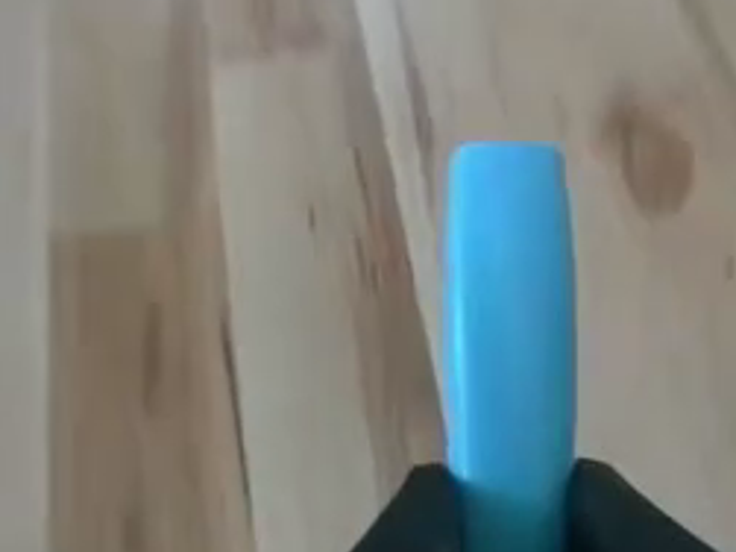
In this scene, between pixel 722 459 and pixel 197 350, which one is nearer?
pixel 722 459

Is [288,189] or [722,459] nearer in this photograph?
[722,459]

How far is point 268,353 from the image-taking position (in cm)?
22.5

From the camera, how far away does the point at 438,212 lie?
0.242m

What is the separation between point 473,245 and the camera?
0.324 ft

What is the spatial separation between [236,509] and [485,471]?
0.411 ft

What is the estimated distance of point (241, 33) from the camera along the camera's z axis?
28.2cm

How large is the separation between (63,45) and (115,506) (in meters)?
0.144

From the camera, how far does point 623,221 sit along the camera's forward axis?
236 mm

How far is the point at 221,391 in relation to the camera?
0.221 m

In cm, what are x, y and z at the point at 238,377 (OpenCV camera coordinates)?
(-3.0, 2.4, 22.3)

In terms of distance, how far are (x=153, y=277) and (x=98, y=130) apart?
0.053m

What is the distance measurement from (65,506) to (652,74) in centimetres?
18.6

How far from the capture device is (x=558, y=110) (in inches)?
10.09

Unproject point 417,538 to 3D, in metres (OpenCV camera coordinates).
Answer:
(0.005, 0.023, 0.083)

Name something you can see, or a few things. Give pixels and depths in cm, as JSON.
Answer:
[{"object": "light-blue plastic utensil handle", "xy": [505, 371], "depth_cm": 9.4}]

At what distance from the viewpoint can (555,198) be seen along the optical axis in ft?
0.331

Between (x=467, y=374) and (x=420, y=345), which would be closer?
(x=467, y=374)
